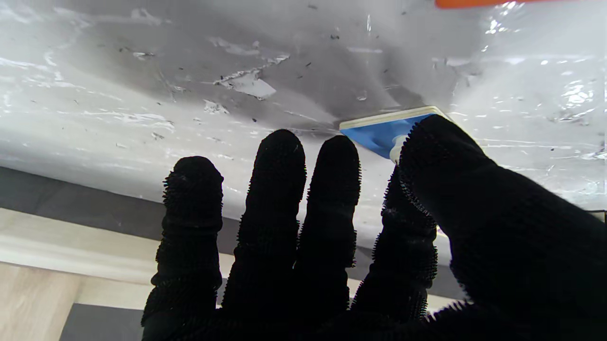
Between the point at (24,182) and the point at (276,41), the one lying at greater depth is the point at (24,182).
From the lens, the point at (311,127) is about 107 mm away.
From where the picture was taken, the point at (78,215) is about 356 mm away.
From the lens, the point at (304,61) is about 72 mm away.
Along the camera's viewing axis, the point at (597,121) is 76 mm out.
